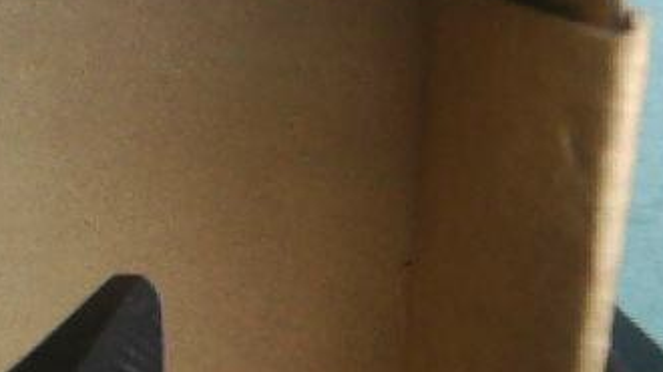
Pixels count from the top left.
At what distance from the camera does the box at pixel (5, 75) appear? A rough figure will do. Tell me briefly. Roughly 0.18 m.
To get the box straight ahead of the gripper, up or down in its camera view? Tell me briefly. Direction: up.
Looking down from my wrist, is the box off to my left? Yes.
